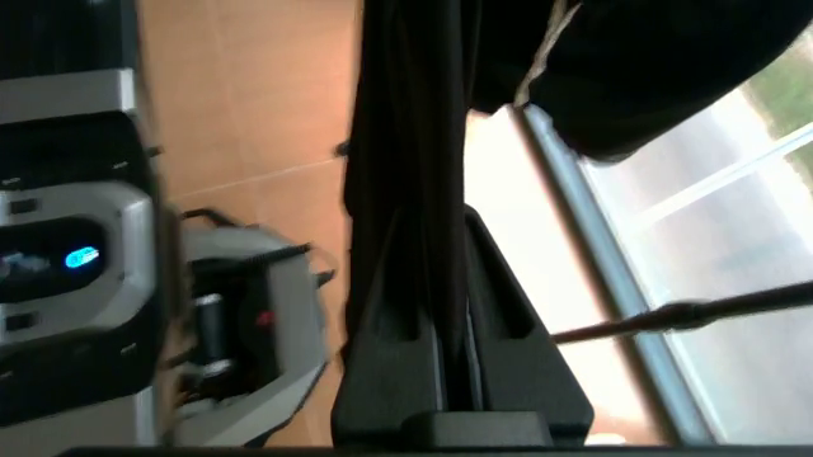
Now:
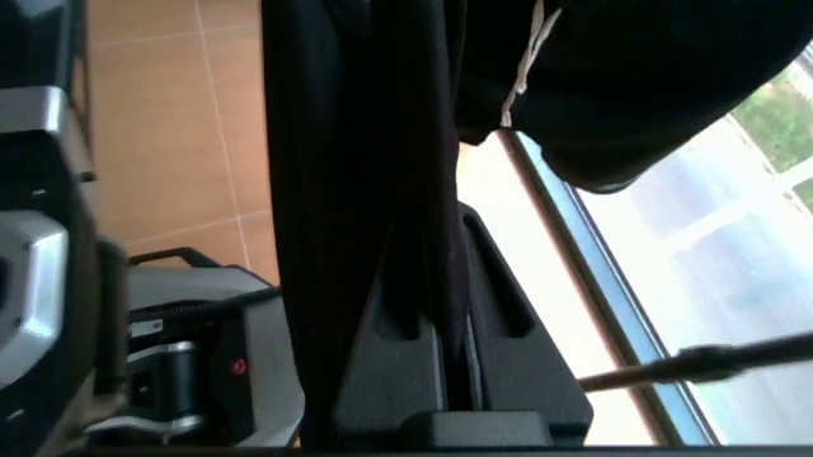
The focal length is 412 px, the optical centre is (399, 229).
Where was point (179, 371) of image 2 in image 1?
[209, 321]
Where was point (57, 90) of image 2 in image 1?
[128, 72]
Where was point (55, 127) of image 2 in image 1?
[129, 107]
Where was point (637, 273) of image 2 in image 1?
[631, 236]
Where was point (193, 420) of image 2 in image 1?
[224, 364]
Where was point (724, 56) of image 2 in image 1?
[723, 48]
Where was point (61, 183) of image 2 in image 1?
[138, 157]
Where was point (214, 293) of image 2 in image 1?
[238, 251]
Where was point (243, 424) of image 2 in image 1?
[269, 367]
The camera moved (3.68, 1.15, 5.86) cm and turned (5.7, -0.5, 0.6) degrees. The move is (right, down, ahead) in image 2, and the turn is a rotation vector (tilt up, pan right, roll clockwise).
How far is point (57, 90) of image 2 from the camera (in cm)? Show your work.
Match in image 1: (128, 72)
Lens distortion: small
Without the rotation = (128, 72) rotated by (-5.7, 0.5, -0.6) degrees = (140, 121)
Shift in x = 140 - 57 = 83 px
Pixels from centre = 140 - 399 = -259 px
Depth = (focal length * move right - pixels from centre * move ahead) / shift = (412 * 3.68 - (-259) * 5.86) / 83 = (1516.16 - (-1517.74)) / 83 = 3033.9 / 83 = 36.6 cm
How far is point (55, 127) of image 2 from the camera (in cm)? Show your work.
Match in image 1: (129, 107)
Lens distortion: small
Without the rotation = (129, 107) rotated by (-5.7, 0.5, -0.6) degrees = (139, 154)
Shift in x = 139 - 55 = 84 px
Pixels from centre = 139 - 399 = -260 px
Depth = (focal length * move right - pixels from centre * move ahead) / shift = (412 * 3.68 - (-260) * 5.86) / 84 = (1516.16 - (-1523.6)) / 84 = 3039.76 / 84 = 36.2 cm
